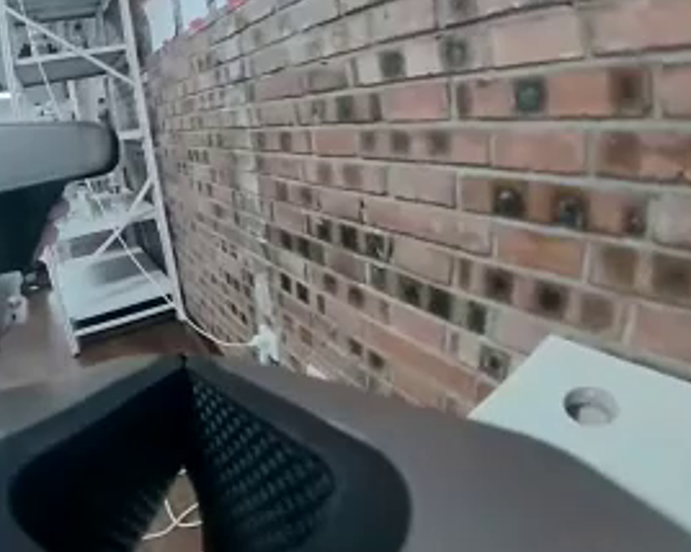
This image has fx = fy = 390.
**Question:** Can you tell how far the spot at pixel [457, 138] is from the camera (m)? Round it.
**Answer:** around 0.52m

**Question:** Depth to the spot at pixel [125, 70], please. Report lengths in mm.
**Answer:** around 1523mm

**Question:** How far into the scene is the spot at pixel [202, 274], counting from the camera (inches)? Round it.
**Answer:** around 59in

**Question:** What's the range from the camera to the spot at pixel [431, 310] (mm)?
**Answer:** around 669mm

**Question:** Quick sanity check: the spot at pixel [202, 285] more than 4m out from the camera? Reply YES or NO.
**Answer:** NO

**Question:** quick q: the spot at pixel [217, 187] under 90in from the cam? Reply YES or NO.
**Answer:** YES

